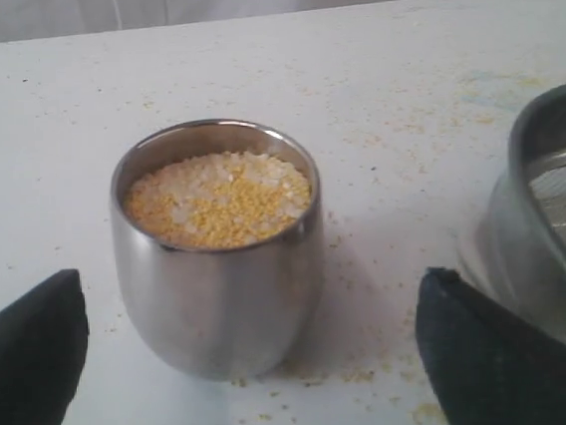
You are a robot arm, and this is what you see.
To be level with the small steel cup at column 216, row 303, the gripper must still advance 1.8 centimetres.
